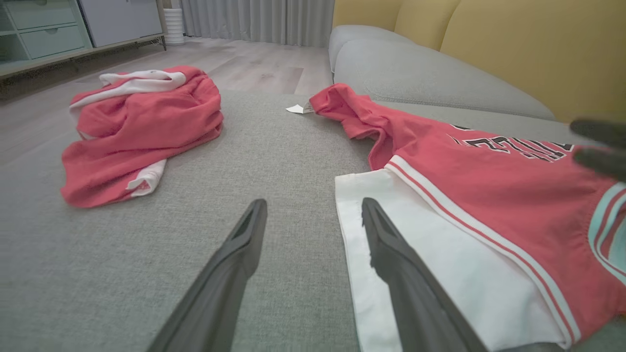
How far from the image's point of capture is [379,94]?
2.026ft

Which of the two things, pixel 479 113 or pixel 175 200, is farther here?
pixel 479 113

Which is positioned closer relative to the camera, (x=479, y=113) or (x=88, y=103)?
(x=88, y=103)

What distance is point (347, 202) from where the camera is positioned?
0.642 ft

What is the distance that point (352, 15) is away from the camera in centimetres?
239.5

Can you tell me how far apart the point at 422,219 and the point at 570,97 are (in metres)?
0.81

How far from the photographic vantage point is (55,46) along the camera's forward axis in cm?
134.6

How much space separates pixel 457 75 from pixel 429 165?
67.5 cm

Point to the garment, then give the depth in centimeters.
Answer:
[489,186], 19.7 centimeters

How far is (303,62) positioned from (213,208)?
8.467ft

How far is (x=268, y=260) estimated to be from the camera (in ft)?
0.52

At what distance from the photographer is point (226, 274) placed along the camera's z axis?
0.07 metres

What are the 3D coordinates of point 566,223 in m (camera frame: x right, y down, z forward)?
(0.199, 0.028, 0.180)

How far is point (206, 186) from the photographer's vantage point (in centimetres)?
20.2

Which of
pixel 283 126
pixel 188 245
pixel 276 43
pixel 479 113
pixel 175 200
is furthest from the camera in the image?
pixel 276 43

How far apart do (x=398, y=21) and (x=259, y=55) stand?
4.740 feet

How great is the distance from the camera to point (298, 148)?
25.4 centimetres

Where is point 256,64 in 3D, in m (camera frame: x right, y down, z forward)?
(-0.526, -1.132, 2.182)
